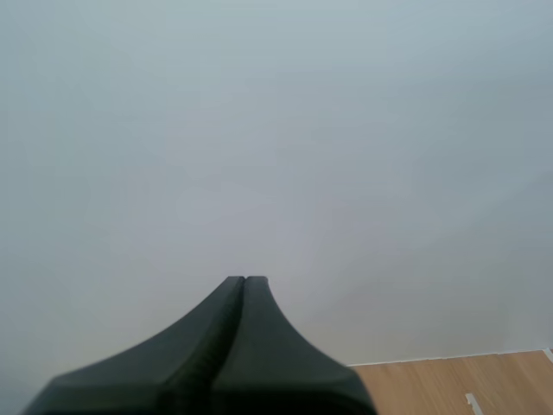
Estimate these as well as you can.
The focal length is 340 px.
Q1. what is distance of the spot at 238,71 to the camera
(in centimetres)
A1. 28.3

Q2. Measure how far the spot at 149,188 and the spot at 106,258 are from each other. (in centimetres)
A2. 11.2

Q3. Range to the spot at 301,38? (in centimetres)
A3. 27.2

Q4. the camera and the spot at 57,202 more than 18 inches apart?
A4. Nope

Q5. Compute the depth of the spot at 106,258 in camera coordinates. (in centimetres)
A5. 38.4

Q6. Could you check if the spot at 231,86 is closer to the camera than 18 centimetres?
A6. Nope

